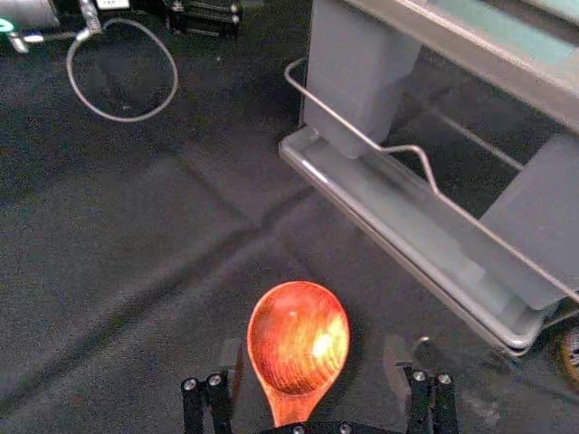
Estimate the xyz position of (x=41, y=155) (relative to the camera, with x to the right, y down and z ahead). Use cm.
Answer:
(-22.0, -5.6, 31.4)

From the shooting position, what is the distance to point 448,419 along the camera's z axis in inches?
4.84

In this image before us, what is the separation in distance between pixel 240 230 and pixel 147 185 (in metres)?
0.09

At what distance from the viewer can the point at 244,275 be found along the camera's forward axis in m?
0.26

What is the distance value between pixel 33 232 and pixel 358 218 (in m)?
0.25

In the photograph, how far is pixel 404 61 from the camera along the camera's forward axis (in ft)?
0.71

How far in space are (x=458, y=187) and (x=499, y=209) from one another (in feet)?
0.44

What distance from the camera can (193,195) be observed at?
298mm

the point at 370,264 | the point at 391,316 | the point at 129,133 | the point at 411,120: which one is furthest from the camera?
the point at 411,120

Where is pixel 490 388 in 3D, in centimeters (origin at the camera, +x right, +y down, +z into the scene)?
(12.8, 10.8, 22.3)

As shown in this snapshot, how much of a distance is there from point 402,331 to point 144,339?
17.3 cm

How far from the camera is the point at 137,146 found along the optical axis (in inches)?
12.71

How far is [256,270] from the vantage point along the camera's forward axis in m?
0.27

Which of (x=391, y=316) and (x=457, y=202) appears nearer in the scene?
(x=391, y=316)

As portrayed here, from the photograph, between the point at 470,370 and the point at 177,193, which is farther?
the point at 177,193

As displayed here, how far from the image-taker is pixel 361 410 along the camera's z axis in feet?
0.70

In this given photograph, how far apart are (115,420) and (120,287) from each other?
8.6 centimetres

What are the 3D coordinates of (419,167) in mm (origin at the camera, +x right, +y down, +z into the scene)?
(119, -46, 325)

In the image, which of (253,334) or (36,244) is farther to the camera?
(36,244)

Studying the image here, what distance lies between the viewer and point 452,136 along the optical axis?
0.35 m

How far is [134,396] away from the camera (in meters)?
0.21

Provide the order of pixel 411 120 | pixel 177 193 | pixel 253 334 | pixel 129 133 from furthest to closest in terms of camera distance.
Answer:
1. pixel 411 120
2. pixel 129 133
3. pixel 177 193
4. pixel 253 334

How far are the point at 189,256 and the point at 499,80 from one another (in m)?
0.22
